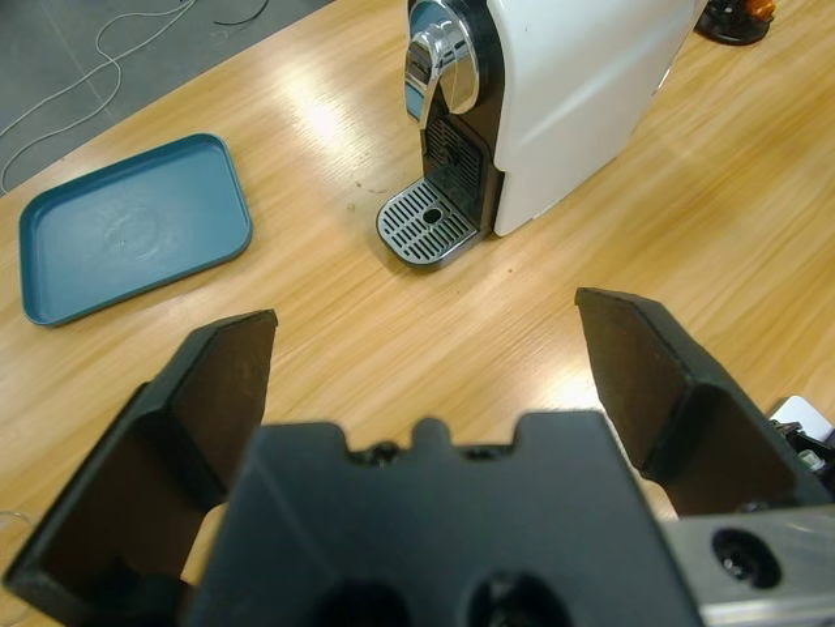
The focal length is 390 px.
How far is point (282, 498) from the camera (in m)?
0.05
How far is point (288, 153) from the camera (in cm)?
43.5
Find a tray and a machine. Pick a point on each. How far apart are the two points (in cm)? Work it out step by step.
Tray: pixel (131, 243), depth: about 40.3 cm
Machine: pixel (574, 93), depth: about 26.6 cm
Gap in the image plane: about 41.7 cm
Depth gap = 40.3 - 26.6 = 13.7 cm
Distance = sqrt(gap in the image plane^2 + depth gap^2) = sqrt(41.7^2 + 13.7^2) = 43.9 cm
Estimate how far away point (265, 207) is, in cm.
41.4
